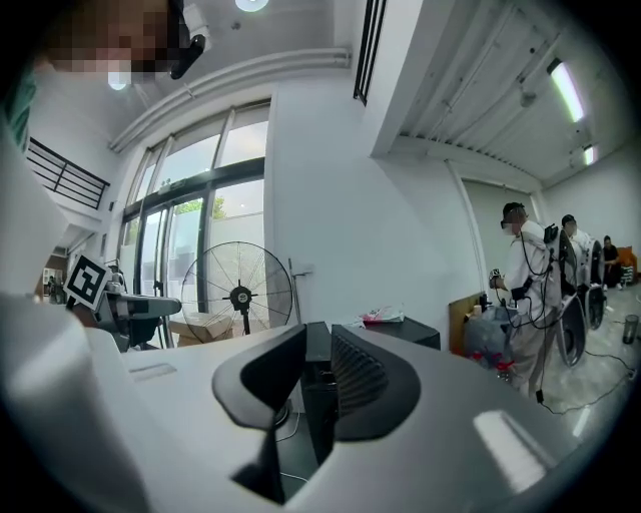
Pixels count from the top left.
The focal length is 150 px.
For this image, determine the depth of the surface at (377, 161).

It's about 1.44 m away.

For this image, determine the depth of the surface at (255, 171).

It's about 1.71 m away.

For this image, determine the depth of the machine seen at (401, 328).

It's about 0.63 m away.

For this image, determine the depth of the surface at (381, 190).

It's about 1.39 m away.

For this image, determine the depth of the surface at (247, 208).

It's about 1.72 m away.

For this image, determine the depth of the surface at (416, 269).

It's about 1.26 m away.

